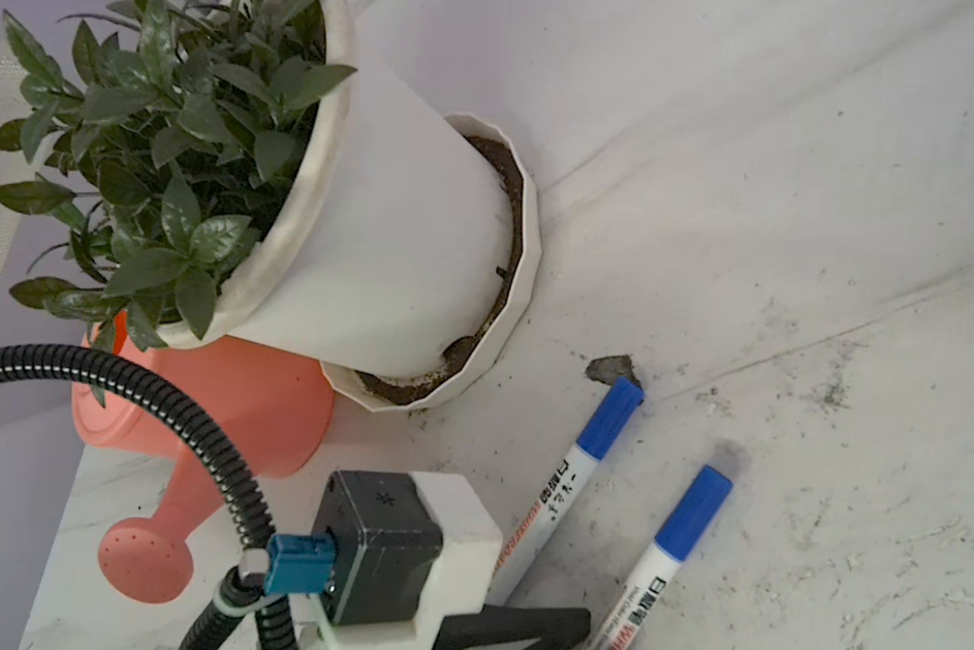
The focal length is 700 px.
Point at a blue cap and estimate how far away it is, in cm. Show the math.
Position in the image: (712, 488)
Edges: (667, 553), (719, 472)
Size in pixels = sqrt((719 - 667)**2 + (553 - 472)**2) = 96 px
Actual size ~ 3.5 cm
Distance from the camera = focal length * actual size / size in pixels = 700 * 3.5 / 96 = 25.5 cm
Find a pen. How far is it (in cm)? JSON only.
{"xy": [615, 410], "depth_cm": 29.7}
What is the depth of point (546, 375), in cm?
33.8
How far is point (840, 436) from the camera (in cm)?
25.1
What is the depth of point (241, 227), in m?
0.228
